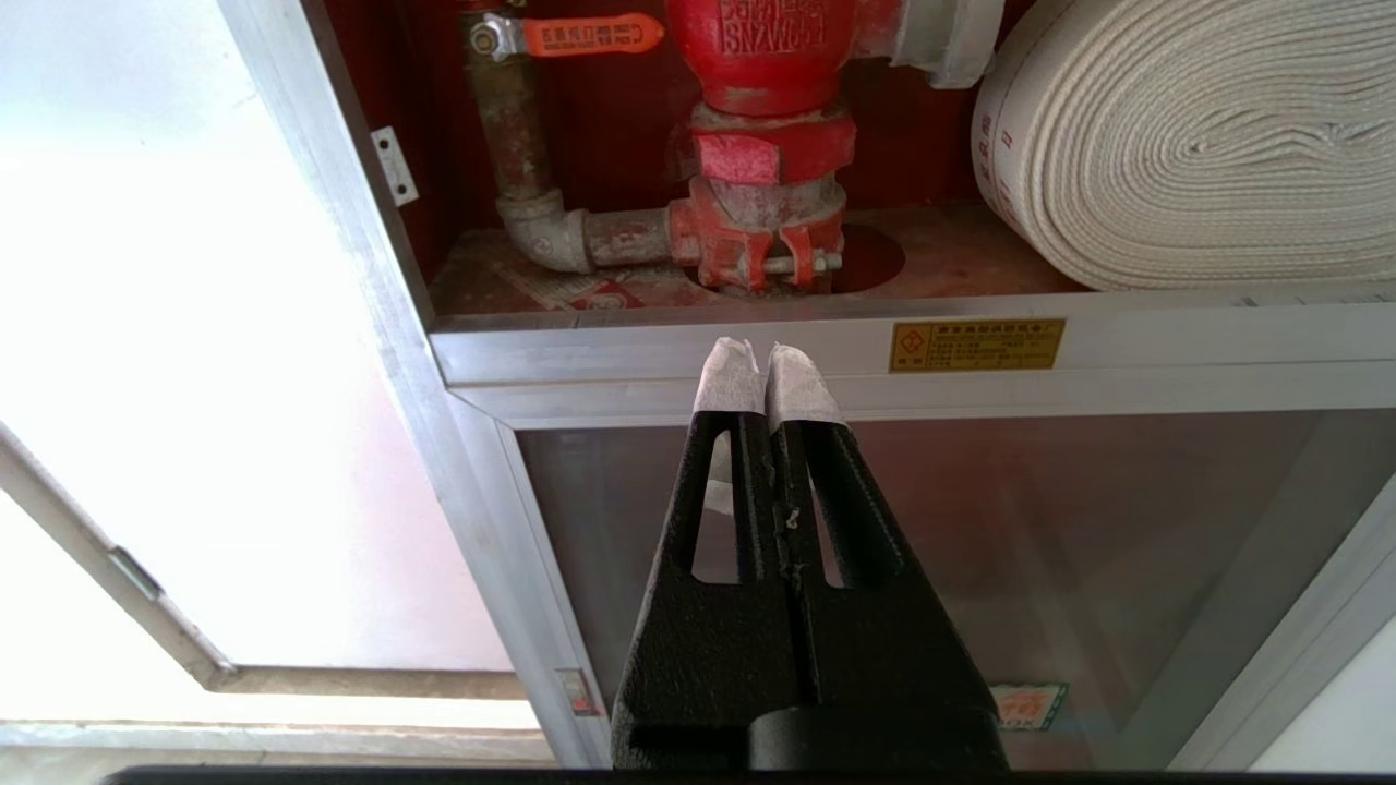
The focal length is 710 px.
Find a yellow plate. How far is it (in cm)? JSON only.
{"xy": [975, 346], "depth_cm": 39.2}
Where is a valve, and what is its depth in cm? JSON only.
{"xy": [765, 44], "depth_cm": 33.9}
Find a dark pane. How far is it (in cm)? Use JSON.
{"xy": [1036, 545], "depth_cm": 49.8}
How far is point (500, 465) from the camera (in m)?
0.477
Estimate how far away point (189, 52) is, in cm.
52.8
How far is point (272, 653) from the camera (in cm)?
108.9
